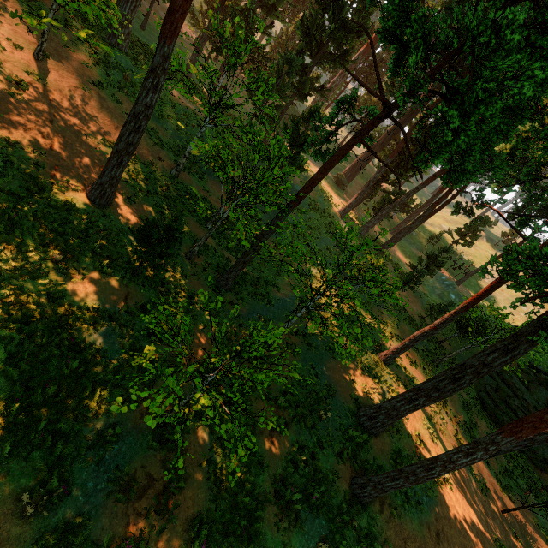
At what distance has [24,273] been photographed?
8.80m

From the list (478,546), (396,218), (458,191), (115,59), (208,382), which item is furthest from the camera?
(396,218)

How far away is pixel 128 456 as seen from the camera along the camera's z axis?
7.42 m

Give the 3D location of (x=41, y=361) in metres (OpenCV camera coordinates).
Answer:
(-6.47, 2.44, 7.62)

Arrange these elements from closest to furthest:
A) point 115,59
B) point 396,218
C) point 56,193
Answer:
point 56,193
point 115,59
point 396,218

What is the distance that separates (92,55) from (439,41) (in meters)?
22.2

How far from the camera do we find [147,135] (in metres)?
19.8

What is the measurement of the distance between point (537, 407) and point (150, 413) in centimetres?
3101

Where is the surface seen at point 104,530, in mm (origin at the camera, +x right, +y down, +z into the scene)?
(-3865, 5861, 6262)

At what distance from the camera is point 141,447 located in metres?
7.73

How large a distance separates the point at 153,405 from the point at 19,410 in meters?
4.96

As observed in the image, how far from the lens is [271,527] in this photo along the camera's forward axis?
27.6 feet

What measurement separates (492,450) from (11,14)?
20421mm

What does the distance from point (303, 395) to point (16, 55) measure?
23.1m

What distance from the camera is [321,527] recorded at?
30.1 feet

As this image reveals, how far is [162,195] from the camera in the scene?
663 inches

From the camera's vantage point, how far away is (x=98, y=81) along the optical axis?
18906mm

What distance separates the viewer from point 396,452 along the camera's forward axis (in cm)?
1309

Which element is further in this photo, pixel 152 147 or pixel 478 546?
pixel 152 147

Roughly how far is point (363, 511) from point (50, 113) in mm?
23172

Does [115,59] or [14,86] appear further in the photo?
[115,59]

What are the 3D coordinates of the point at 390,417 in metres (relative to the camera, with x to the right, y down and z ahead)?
(5.36, 6.62, 12.65)

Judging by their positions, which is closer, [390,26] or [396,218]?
[390,26]
